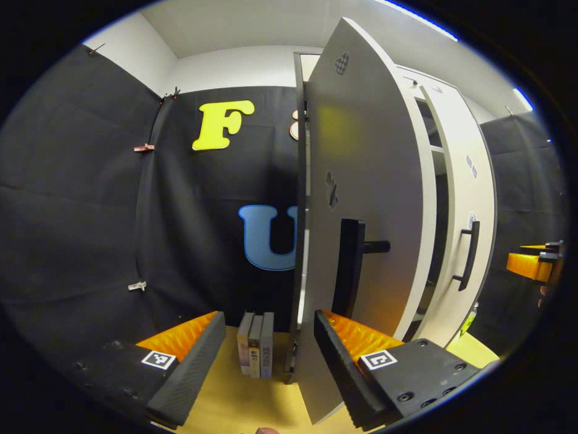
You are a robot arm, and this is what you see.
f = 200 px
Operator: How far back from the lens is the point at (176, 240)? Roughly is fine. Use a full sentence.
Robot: The photo places the point at (176, 240) at a depth of 78 cm.
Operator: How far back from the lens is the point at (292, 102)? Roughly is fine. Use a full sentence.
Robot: The photo places the point at (292, 102) at a depth of 86 cm.
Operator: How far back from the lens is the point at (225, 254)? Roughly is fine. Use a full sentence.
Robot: The photo places the point at (225, 254) at a depth of 83 cm.
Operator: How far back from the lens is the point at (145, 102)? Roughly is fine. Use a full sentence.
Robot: The photo places the point at (145, 102) at a depth of 61 cm.
